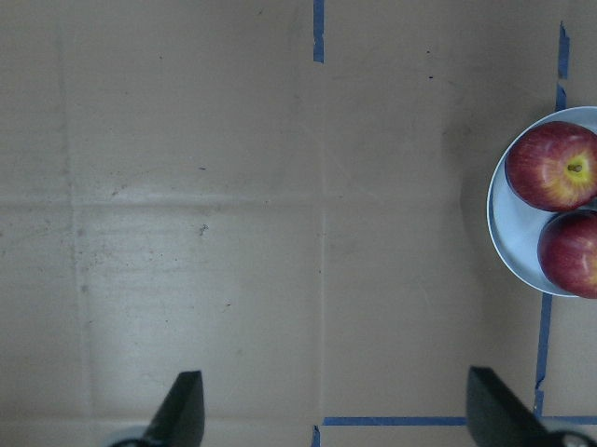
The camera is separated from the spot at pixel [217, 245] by 17.2 inches.
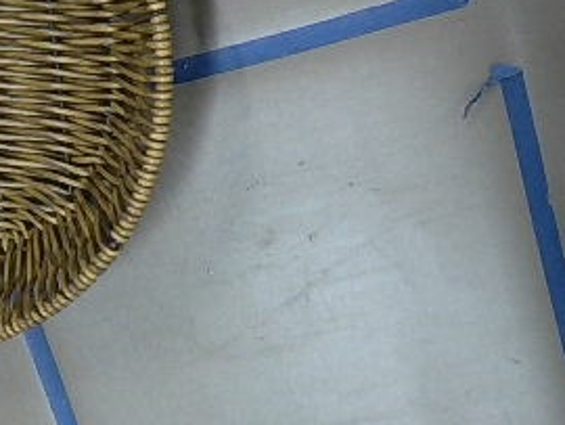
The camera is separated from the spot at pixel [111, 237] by 15.8 inches.
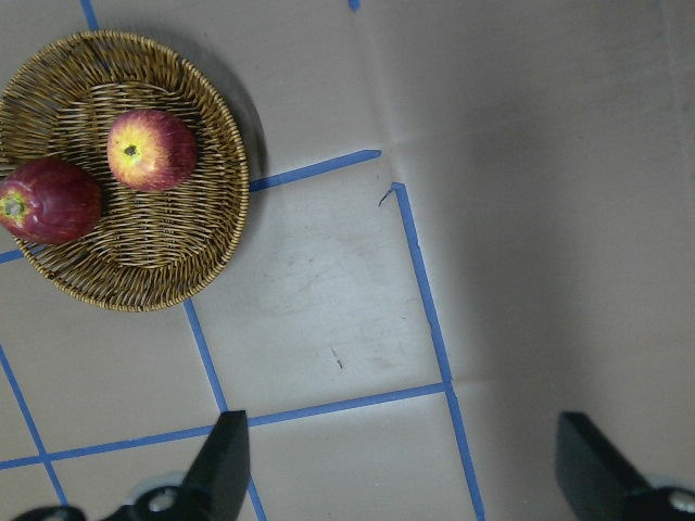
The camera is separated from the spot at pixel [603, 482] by 4.3 inches.
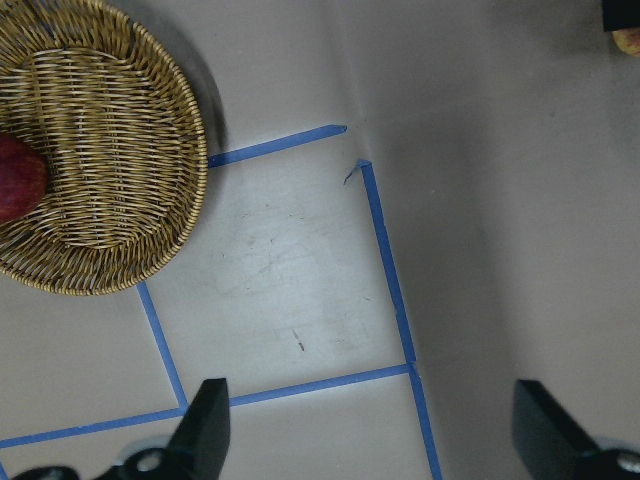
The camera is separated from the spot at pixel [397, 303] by 17.2 inches.
